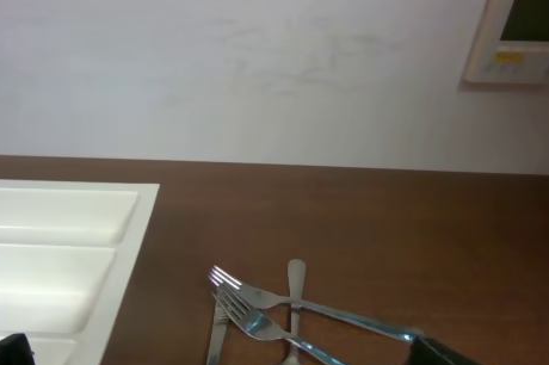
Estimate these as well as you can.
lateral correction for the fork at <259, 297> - Right.
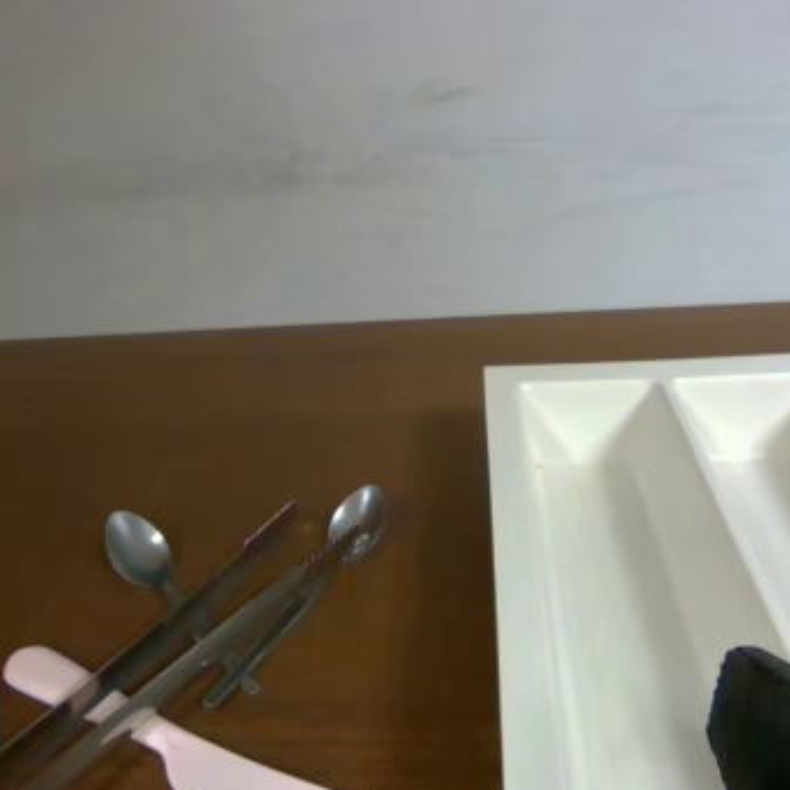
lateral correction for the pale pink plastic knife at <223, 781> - Left.
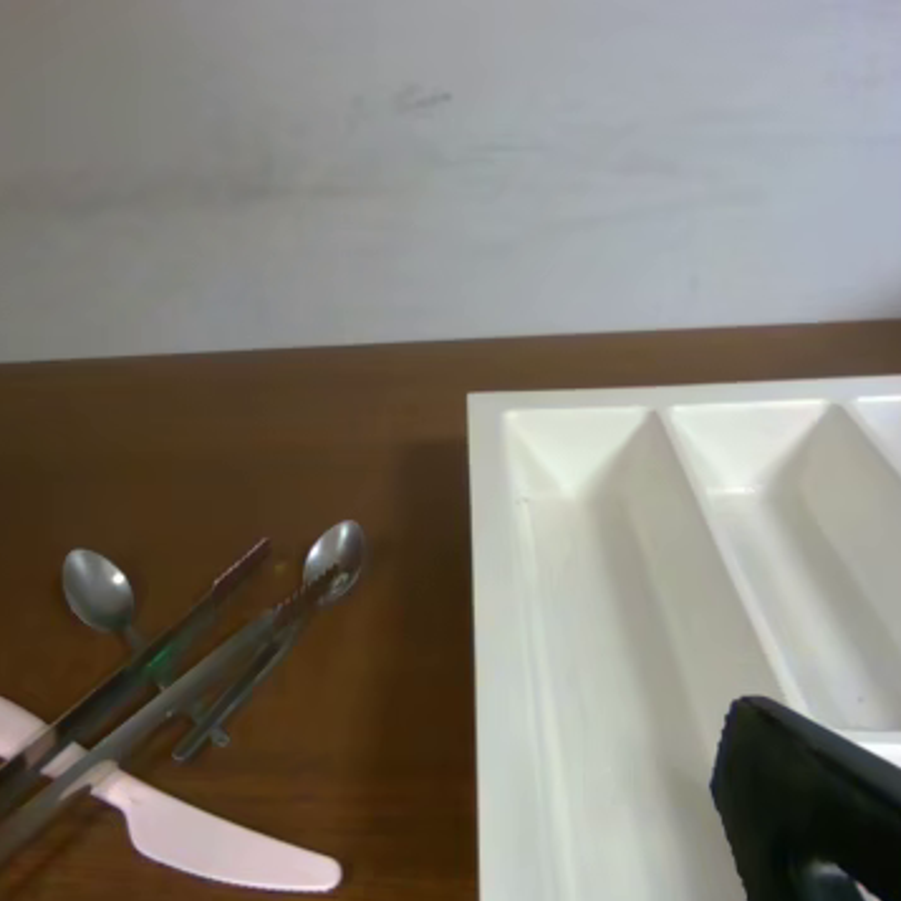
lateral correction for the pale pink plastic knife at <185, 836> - Left.
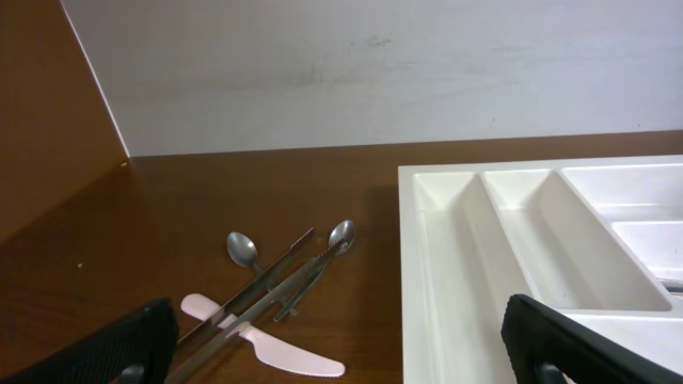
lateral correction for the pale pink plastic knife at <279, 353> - Left.
